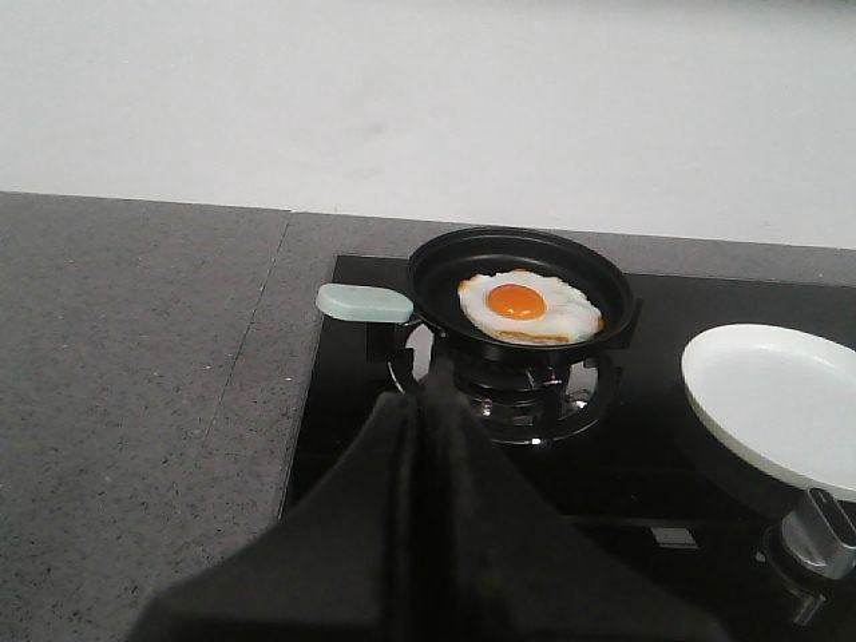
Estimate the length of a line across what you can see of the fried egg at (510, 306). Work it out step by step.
Real span ≈ 9.9 cm
Endpoints: (462, 306), (594, 306)
Apparent span = 594 - 462 = 132 px
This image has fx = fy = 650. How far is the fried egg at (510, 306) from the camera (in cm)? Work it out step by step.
Distance from the camera = focal length · real span / apparent span = 650 · 9.9 / 132 = 48.8 cm
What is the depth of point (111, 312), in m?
0.56
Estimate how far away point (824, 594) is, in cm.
37.5
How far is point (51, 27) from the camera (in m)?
0.64
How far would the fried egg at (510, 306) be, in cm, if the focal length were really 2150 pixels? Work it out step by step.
Distance from the camera = focal length · real span / apparent span = 2150 · 9.9 / 132 = 161.2 cm
